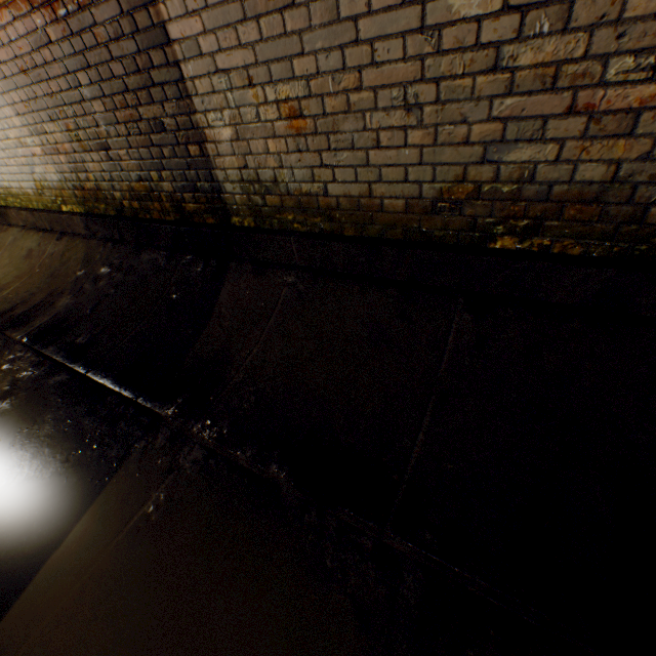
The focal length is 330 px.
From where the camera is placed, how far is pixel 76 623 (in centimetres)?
146

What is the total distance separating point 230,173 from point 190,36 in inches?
30.7

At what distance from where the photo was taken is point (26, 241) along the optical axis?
180 inches

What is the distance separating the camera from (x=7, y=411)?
2.58 metres

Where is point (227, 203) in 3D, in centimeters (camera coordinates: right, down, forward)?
(-83, -102, 270)

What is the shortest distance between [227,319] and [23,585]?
71.0 inches

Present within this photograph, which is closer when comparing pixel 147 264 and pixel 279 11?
pixel 279 11

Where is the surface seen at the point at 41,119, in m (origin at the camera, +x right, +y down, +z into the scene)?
(-2.78, -2.02, 3.18)

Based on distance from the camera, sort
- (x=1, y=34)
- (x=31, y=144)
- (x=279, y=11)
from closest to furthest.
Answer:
(x=279, y=11)
(x=1, y=34)
(x=31, y=144)

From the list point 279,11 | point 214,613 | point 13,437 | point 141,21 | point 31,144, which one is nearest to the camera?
point 214,613

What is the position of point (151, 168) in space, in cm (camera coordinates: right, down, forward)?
(-155, -140, 287)

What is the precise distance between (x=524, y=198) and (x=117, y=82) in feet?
9.57

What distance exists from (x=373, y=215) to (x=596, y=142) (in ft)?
3.67

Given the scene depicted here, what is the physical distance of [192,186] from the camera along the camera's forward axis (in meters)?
2.77

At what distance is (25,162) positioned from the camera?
12.7ft

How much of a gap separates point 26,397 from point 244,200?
2.39 meters

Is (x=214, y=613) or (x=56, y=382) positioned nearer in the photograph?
(x=214, y=613)

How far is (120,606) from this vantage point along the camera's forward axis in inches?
58.2

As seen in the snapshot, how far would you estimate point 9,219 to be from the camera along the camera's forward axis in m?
5.04

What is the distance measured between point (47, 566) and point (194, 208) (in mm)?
2620

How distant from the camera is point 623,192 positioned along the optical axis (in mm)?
1456

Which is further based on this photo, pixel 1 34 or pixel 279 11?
pixel 1 34

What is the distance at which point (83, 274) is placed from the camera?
368 cm
